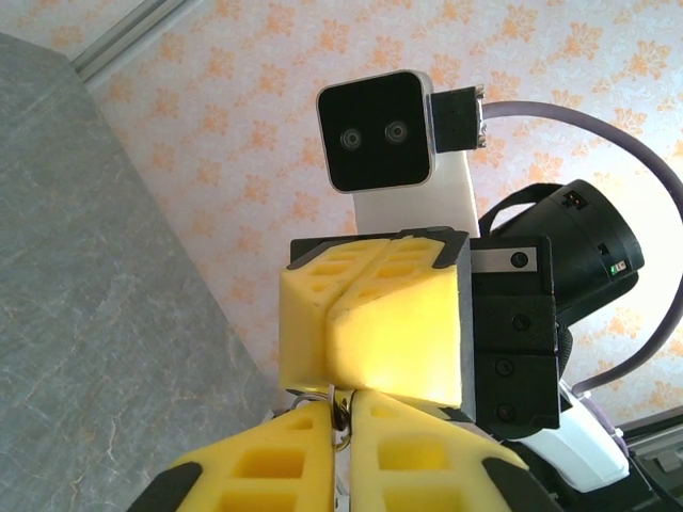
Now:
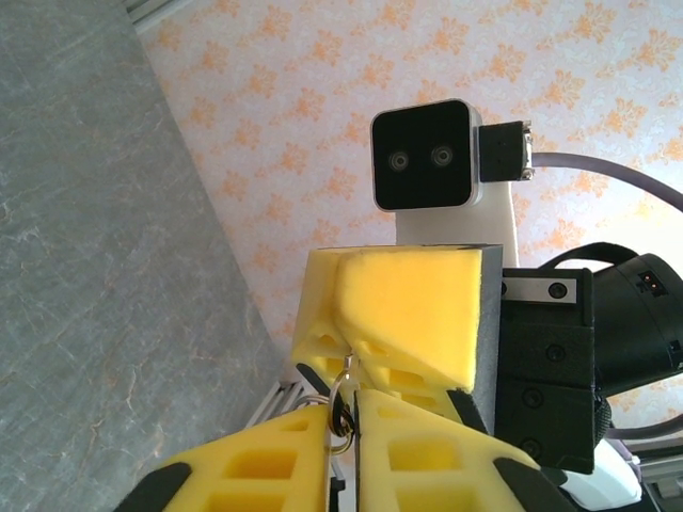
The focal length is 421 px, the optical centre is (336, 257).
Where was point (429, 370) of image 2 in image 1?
moved
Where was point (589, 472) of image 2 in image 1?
moved
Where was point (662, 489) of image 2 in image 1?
[663, 463]
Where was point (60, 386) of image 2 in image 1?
[34, 448]
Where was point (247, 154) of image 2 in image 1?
[210, 191]
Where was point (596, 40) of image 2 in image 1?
[523, 39]
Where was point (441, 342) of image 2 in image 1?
moved
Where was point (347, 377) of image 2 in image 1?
moved
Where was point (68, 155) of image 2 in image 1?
[26, 218]
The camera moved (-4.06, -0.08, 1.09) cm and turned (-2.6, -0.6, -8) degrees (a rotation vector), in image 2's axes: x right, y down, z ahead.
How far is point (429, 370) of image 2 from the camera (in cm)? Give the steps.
Match in image 1: it moved, so can't triangulate
Depth by eye ~ 9.2 cm
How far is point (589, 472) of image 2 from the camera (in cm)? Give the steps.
Match in image 1: it moved, so can't triangulate
Depth by eye ~ 12.1 cm
